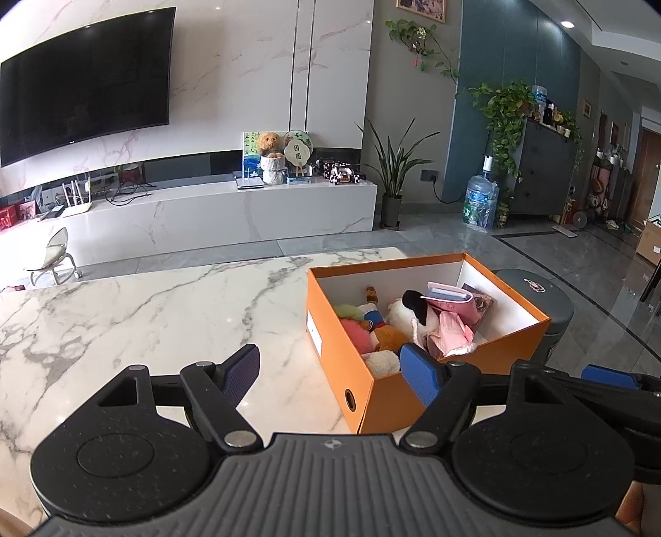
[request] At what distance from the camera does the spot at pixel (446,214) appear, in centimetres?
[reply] Roughly 235.7 centimetres from the viewpoint.
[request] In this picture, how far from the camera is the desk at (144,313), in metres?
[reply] Estimated at 0.478 metres.
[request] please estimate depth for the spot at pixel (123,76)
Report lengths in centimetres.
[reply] Looks like 104.8 centimetres.
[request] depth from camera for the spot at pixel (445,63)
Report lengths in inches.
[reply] Roughly 68.7 inches from the viewpoint.
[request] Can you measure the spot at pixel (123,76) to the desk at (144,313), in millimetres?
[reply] It comes to 1428 millimetres.
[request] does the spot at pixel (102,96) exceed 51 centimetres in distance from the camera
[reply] Yes.
